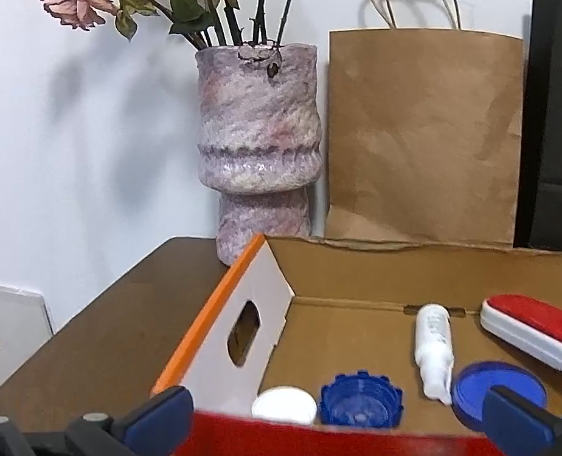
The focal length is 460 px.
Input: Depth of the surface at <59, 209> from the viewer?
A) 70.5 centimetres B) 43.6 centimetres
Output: A) 70.5 centimetres
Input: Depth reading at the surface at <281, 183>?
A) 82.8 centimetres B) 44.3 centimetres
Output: B) 44.3 centimetres
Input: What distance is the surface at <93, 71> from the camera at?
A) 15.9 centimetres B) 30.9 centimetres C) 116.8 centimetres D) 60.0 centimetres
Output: D) 60.0 centimetres
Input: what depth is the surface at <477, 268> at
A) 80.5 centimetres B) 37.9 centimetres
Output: B) 37.9 centimetres
